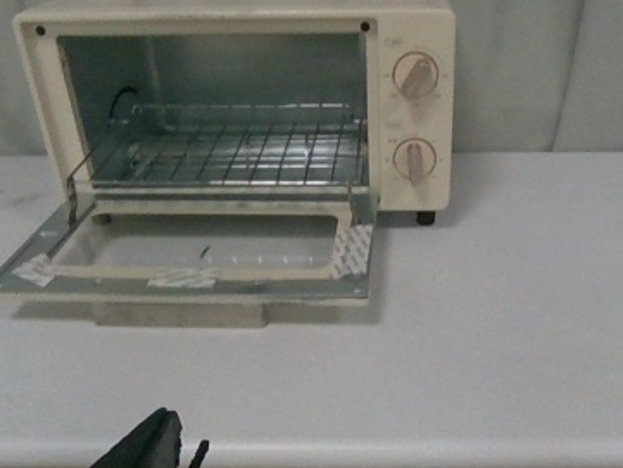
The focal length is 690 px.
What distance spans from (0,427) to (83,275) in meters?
0.139

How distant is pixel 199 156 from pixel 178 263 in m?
0.153

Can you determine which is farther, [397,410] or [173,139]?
[173,139]

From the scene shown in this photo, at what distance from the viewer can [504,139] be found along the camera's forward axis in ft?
2.532

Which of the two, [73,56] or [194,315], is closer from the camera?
[194,315]

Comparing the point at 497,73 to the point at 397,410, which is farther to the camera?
the point at 497,73

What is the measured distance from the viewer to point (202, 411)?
18.16 inches

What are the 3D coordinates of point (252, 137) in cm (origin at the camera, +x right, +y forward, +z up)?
(-6.1, 74.7, 10.3)

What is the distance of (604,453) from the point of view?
1.356 ft

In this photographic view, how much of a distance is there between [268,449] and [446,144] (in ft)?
1.018

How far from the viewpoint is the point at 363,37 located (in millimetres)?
640

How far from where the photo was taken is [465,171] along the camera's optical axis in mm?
772

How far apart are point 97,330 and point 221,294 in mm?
105

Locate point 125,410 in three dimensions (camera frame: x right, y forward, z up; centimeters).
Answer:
(-12.3, 46.6, -11.8)

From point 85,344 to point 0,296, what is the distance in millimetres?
75

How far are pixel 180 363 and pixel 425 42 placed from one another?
32.5 centimetres

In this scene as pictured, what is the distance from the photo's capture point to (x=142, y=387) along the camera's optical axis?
480mm

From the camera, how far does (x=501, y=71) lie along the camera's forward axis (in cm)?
73.4

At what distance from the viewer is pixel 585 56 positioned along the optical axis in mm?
709

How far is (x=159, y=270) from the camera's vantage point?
1.801 ft

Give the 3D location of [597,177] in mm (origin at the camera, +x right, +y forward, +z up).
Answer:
(324, 752, 65)

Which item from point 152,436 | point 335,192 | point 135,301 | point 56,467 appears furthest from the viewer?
point 335,192

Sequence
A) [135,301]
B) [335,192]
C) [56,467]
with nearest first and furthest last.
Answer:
[56,467], [135,301], [335,192]
